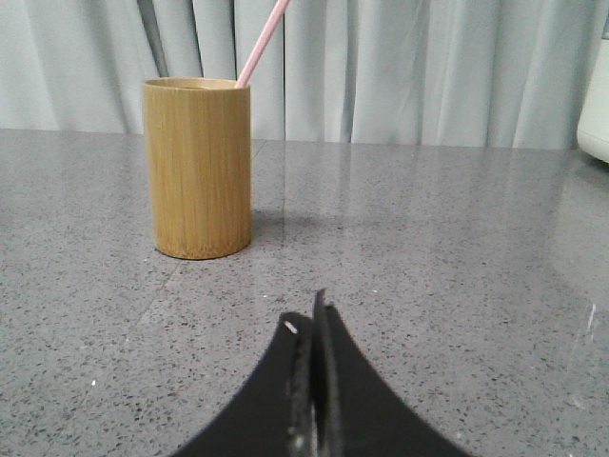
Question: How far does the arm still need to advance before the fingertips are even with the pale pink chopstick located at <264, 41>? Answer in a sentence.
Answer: Along where the gripper points, the separation between its tips and the pale pink chopstick located at <264, 41> is 26.3 cm.

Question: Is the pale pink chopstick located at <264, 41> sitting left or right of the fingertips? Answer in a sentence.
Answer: Measured against the claw, the pale pink chopstick located at <264, 41> lies left.

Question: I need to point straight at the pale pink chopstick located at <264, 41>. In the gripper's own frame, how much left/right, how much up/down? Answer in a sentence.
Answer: It's 3.2 cm to the left and 7.1 cm up in the gripper's frame.

